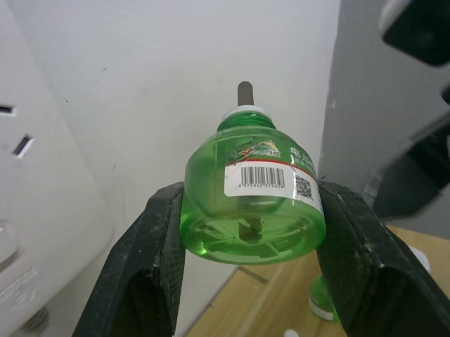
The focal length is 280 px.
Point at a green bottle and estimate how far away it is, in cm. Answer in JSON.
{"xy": [252, 210], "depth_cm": 6.9}
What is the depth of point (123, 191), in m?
0.199
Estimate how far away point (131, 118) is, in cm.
19.7
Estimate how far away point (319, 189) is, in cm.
8.5
